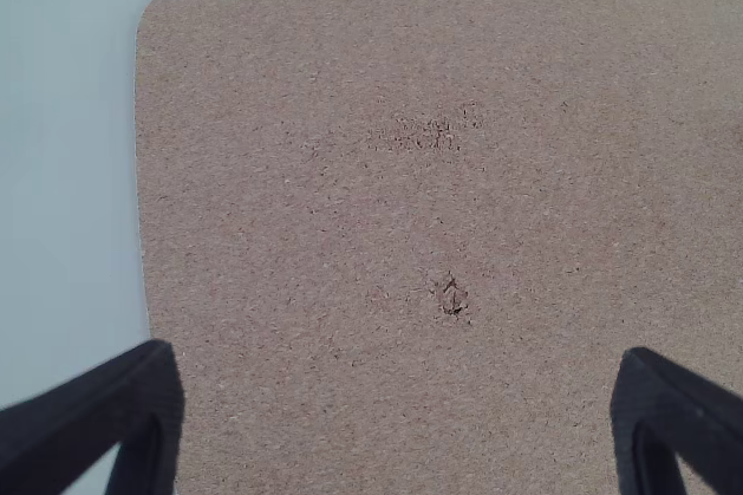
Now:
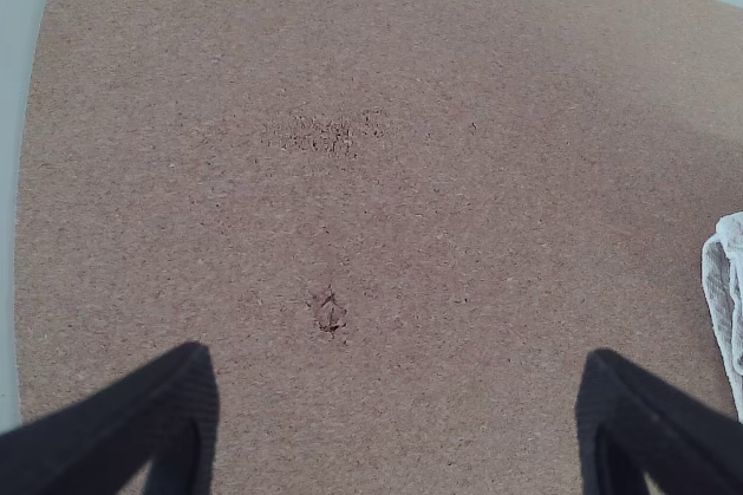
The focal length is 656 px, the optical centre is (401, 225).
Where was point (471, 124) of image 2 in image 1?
[563, 103]
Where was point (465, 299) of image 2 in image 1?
[577, 268]
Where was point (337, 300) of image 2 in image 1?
[457, 284]
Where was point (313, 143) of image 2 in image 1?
[417, 142]
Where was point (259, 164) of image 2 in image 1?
[369, 168]
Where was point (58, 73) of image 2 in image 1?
[162, 112]
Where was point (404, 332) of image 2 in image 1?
[523, 306]
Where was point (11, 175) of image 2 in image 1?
[131, 211]
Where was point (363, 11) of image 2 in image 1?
[444, 11]
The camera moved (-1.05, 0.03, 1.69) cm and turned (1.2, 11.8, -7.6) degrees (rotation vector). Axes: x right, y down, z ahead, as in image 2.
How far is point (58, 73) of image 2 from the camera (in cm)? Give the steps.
In image 1: (162, 112)
Lens distortion: too large to triangulate
Estimated depth ≈ 22.9 cm
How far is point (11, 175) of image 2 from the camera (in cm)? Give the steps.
In image 1: (131, 211)
Lens distortion: too large to triangulate
Estimated depth ≈ 21.2 cm
